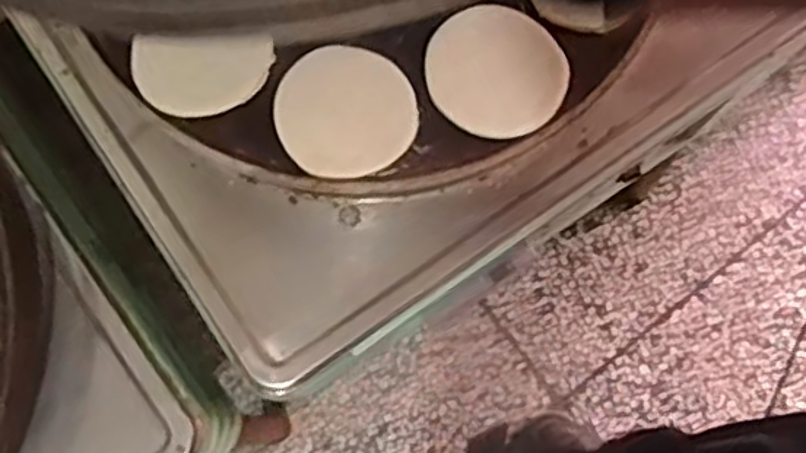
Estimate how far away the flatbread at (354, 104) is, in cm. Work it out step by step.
Edges: (272, 111), (419, 112)
Real size ~ 12.4 cm
Apparent size = sqrt((419 - 272)**2 + (112 - 111)**2) = 147 px
Focal length ~ 850 px
Depth = focal length * real size / apparent size = 850 * 12.4 / 147 = 71.7 cm
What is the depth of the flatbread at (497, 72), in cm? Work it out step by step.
Edges: (424, 72), (570, 72)
Real size ~ 12.5 cm
Apparent size = 570 - 424 = 146 px
Depth = focal length * real size / apparent size = 850 * 12.5 / 146 = 72.8 cm
